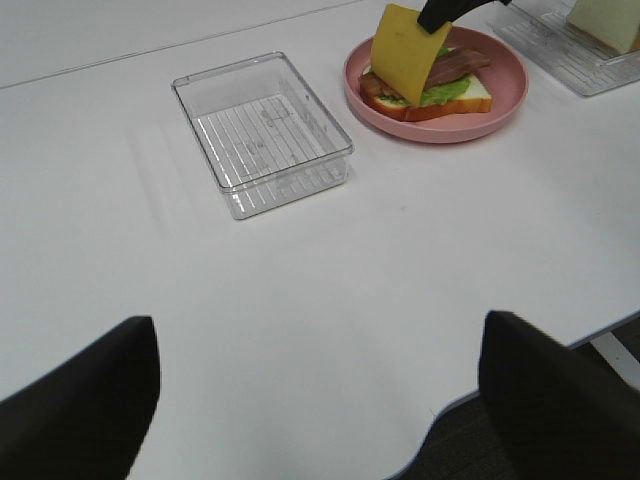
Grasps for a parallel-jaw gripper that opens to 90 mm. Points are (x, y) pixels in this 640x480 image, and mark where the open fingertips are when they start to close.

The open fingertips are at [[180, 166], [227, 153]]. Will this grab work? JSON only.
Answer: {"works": true}

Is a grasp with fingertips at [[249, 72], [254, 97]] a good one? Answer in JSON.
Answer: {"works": true}

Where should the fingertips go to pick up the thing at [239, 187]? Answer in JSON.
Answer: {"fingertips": [[286, 115], [348, 126]]}

